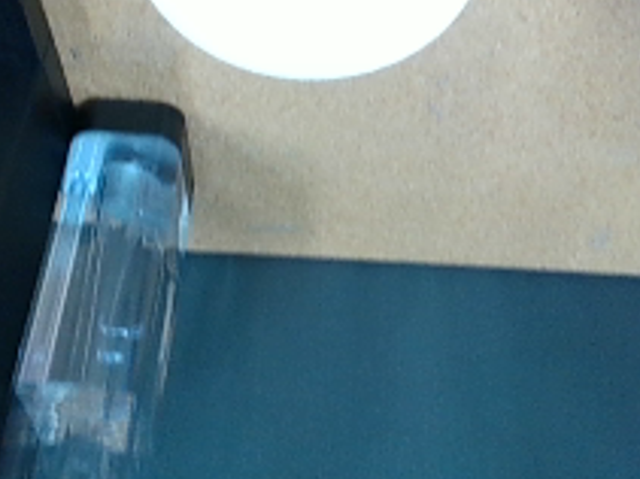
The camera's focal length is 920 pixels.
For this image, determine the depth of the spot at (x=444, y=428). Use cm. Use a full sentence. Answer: The spot at (x=444, y=428) has a depth from the camera of 75.8 cm.
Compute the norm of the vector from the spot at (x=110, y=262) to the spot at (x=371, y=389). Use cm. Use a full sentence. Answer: The vector from the spot at (x=110, y=262) to the spot at (x=371, y=389) has a length of 27.2 cm.
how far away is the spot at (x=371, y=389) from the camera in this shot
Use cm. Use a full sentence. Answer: The camera sees the spot at (x=371, y=389) at a depth of 77.3 cm.
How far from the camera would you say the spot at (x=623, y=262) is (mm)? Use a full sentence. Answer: The spot at (x=623, y=262) has a depth from the camera of 798 mm.
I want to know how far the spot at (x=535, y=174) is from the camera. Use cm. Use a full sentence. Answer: The spot at (x=535, y=174) sits 69.6 cm from the camera.
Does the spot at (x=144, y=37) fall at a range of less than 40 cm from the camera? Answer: No
